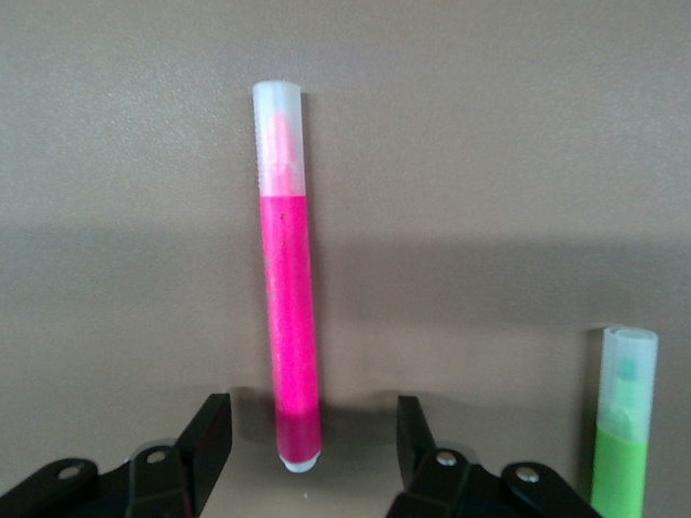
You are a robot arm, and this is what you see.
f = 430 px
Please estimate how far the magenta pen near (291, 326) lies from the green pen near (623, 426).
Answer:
11.7cm
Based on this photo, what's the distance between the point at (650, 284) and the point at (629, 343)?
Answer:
2.2cm
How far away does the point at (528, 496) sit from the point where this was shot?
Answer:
9.6cm
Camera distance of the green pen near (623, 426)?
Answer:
14.3cm
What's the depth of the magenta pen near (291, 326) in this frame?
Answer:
14.3cm
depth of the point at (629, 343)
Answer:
14.1cm
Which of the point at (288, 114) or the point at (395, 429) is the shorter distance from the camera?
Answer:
The point at (288, 114)
